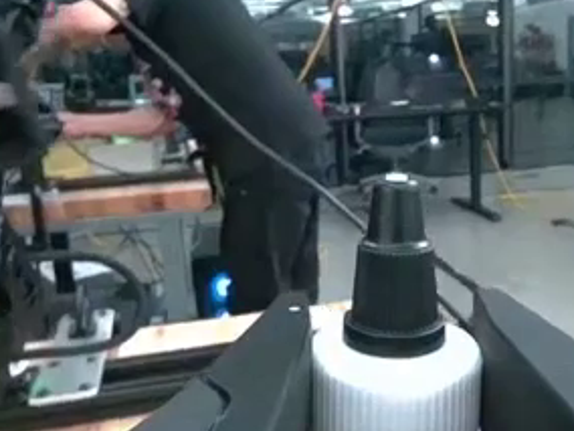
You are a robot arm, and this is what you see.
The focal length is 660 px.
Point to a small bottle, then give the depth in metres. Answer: [393, 387], 0.1 m
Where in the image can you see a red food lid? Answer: I can't see the red food lid here.
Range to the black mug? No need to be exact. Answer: I can't find the black mug in this picture.
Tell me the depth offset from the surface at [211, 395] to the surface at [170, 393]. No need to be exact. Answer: The difference in camera distance, the surface at [170, 393] minus the surface at [211, 395], is 0.5 m.
